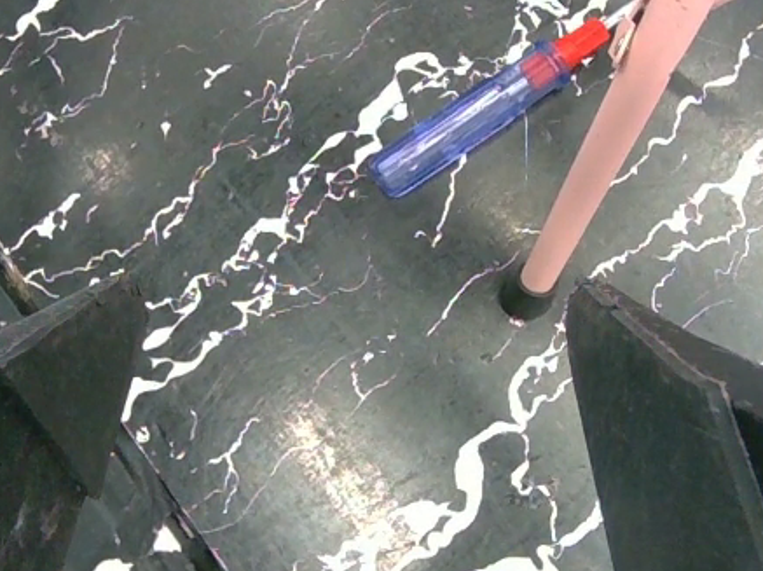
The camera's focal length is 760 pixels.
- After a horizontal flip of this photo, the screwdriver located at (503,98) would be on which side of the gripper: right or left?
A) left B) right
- A) left
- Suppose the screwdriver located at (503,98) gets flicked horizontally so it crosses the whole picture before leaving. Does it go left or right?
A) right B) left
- B) left
